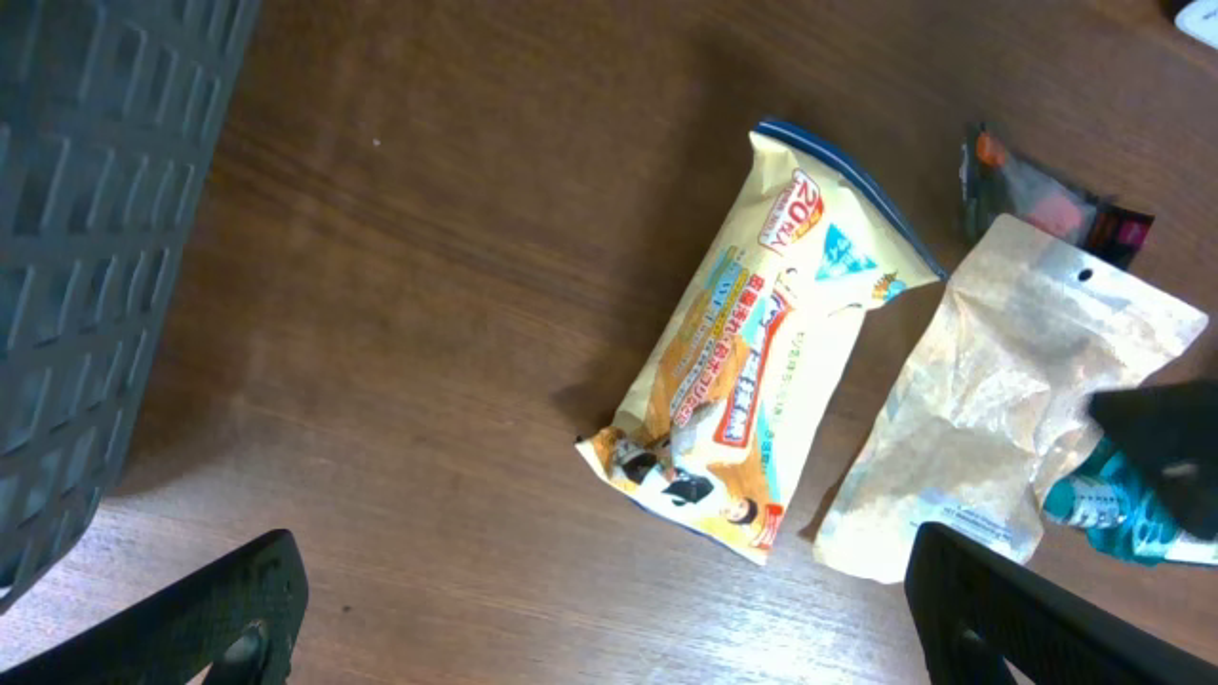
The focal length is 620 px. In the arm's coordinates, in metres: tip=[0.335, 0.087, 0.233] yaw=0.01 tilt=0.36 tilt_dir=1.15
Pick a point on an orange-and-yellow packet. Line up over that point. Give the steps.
Orange-and-yellow packet: pixel (819, 254)
Spot straight below the gripper: (539, 346)
Gap right in the picture ~ 0.137 m
Gap up in the picture ~ 0.050 m
Picture right, in the arm's axes = (cos(yaw), sin(yaw)) = (cos(0.01), sin(0.01)) = (1.000, 0.010)
Picture up, in the arm's axes = (-sin(yaw), cos(yaw)) = (-0.010, 1.000)
Move = gap right * picture right + gap up * picture up = 0.137 * (1.000, 0.010) + 0.050 * (-0.010, 1.000) = (0.137, 0.051) m
Target = tip + move = (0.335, 0.087) + (0.137, 0.051) = (0.472, 0.138) m
Length of the move = sqrt(0.137**2 + 0.051**2) = 0.146 m
Lined up already (within 0.02 m)? 0.146 >= 0.02, so no
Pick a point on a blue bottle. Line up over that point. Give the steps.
Blue bottle: pixel (1100, 501)
Spot straight below the gripper: (539, 346)
Gap right in the picture ~ 0.336 m
Gap up in the picture ~ -0.095 m
Picture right, in the arm's axes = (cos(yaw), sin(yaw)) = (cos(0.01), sin(0.01)) = (1.000, 0.010)
Picture up, in the arm's axes = (-sin(yaw), cos(yaw)) = (-0.010, 1.000)
Move = gap right * picture right + gap up * picture up = 0.336 * (1.000, 0.010) + (-0.095) * (-0.010, 1.000) = (0.337, -0.092) m
Target = tip + move = (0.335, 0.087) + (0.337, -0.092) = (0.672, -0.005) m
Length of the move = sqrt(0.337**2 + (-0.092)**2) = 0.349 m
Lined up already (within 0.02 m)? 0.349 >= 0.02, so no
